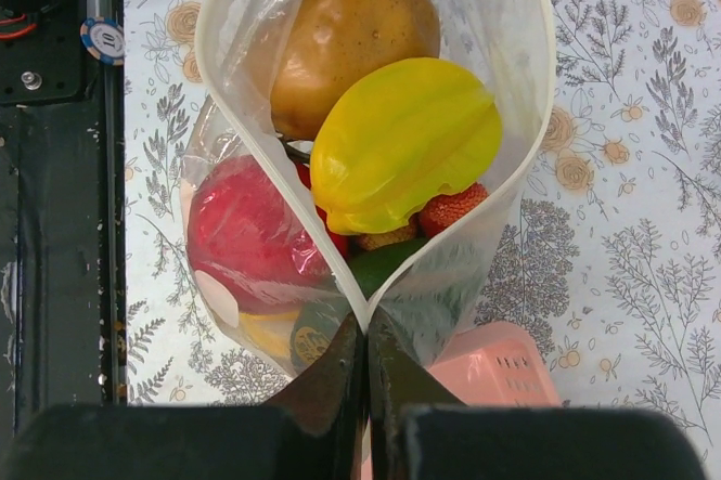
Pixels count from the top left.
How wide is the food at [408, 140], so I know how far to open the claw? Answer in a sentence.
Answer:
That'd be about 2.0 inches.
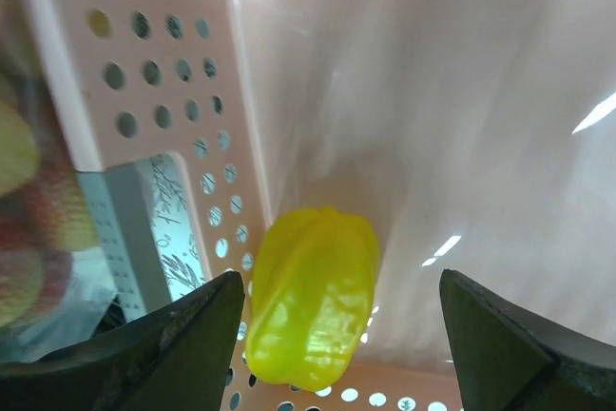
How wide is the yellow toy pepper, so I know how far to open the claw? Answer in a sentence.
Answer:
That'd be about 2.0 inches.
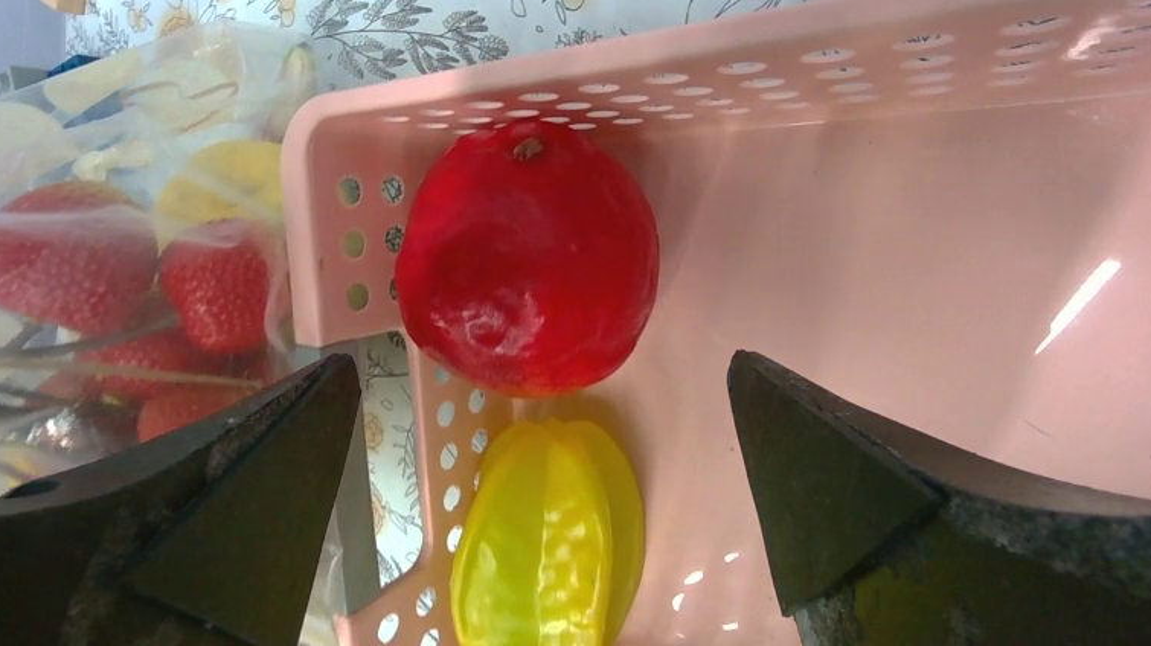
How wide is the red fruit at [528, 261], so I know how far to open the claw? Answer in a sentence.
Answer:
That'd be about 2.6 inches.
